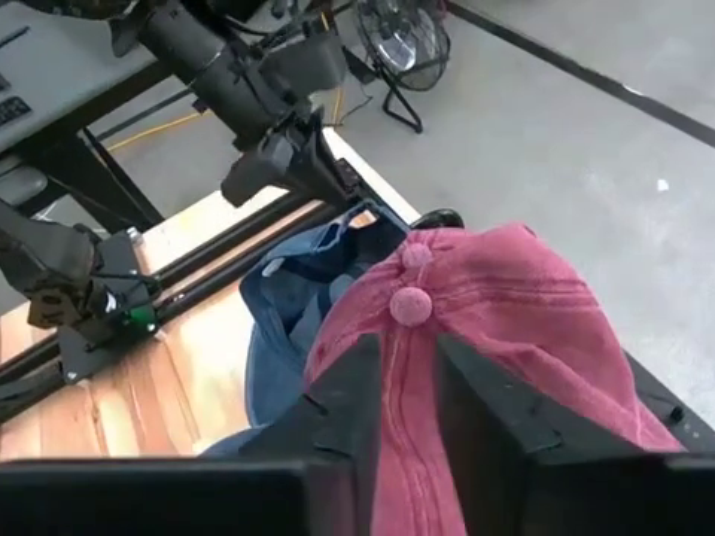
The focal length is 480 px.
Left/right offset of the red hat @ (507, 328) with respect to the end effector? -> right: 5.1 centimetres
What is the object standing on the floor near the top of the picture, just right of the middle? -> It is a fan with a round wire cage.
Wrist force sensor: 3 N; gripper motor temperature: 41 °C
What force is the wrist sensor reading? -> 3 N
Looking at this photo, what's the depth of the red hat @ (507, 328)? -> 21.2 centimetres
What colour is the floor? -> The floor is grey.
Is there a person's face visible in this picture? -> No, there isn't.
